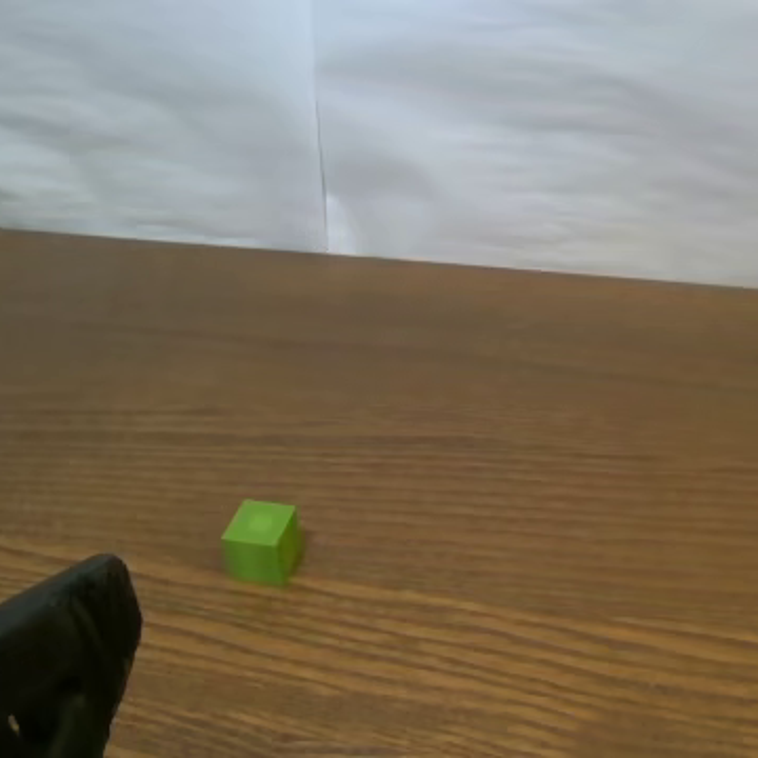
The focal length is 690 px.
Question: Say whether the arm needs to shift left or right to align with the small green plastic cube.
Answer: left

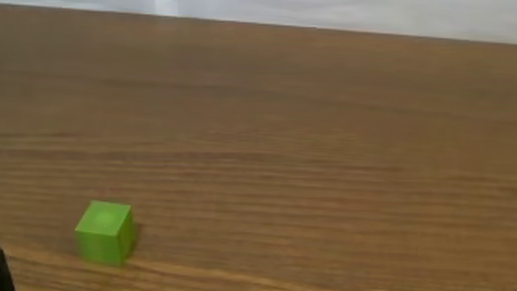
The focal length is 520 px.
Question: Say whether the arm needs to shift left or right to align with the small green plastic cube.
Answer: left

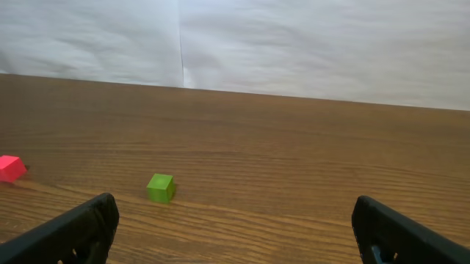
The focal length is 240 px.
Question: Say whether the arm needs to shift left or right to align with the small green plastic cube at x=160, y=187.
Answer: left

